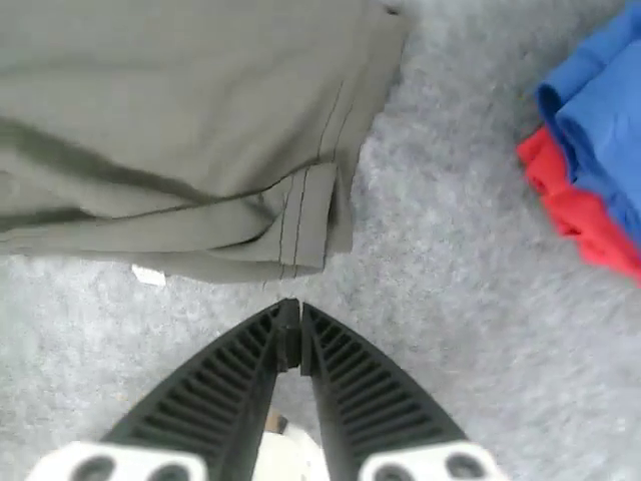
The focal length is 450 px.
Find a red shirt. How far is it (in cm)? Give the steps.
Pixel: (581, 214)
Endpoints: (524, 142), (624, 274)
Size in the image = √((624 - 524)² + (274 - 142)²) = 166 px
Actual size ≈ 7.7 cm
Depth = focal length × actual size / size in the image = 450 × 7.7 / 166 = 20.9 cm
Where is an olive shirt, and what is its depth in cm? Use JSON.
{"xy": [171, 120], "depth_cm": 20.0}
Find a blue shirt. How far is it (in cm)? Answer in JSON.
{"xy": [601, 95], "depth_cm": 15.5}
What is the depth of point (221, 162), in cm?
20.5
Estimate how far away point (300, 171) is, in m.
0.203
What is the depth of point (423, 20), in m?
0.188
